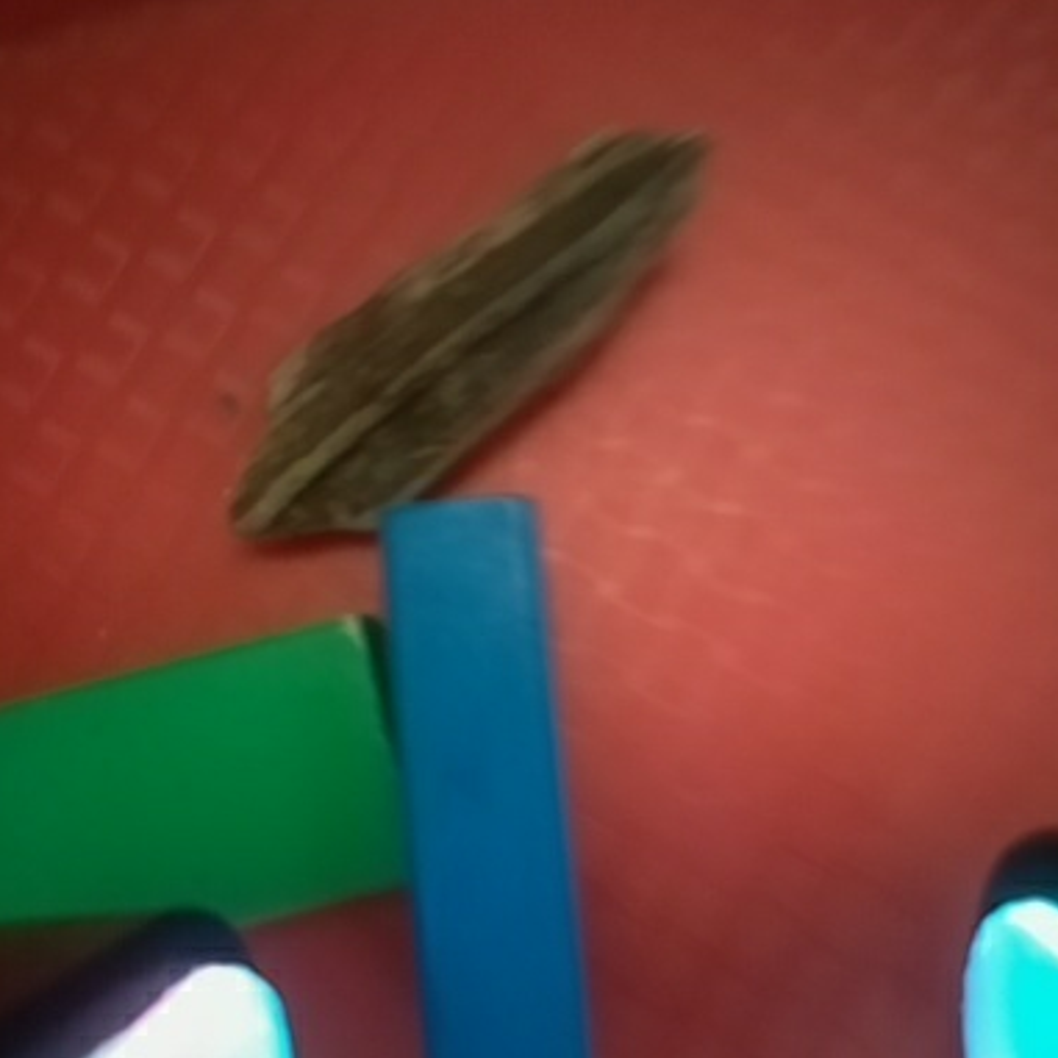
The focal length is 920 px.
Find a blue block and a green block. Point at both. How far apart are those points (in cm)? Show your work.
Blue block: at (492, 867), depth ≈ 8.4 cm
Green block: at (220, 784), depth ≈ 9.8 cm
Gap in the image plane ≈ 3.2 cm
Depth gap = 9.8 − 8.4 = 1.4 cm
Total distance = √(gap in the image plane² + depth gap²) = √(3.2² + 1.4²) = 3.5 cm
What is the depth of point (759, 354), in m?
0.119
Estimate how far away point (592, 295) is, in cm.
10.2
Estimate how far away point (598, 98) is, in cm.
12.1
